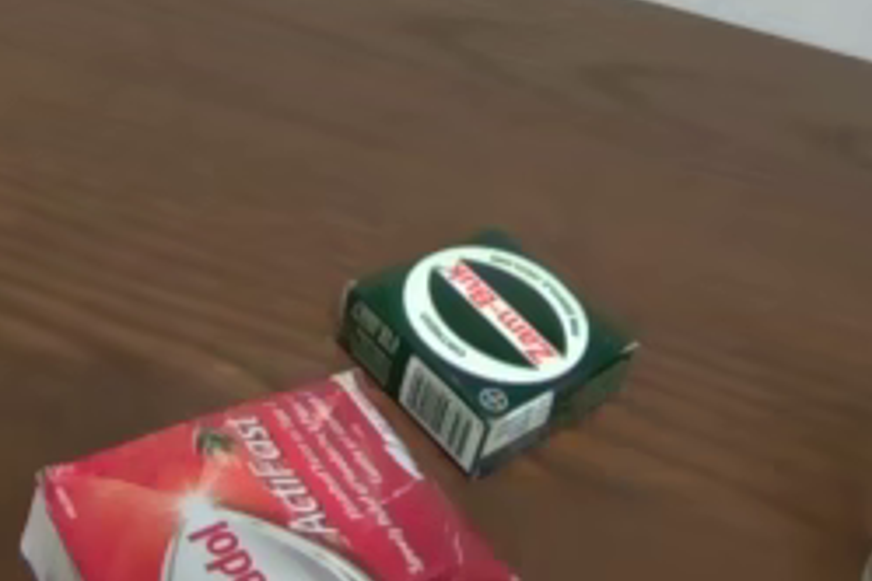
the green box near x=474, y=334 measured width: 6 centimetres
the green box near x=474, y=334 depth value: 33 centimetres
depth at the red box near x=271, y=575: 23 centimetres
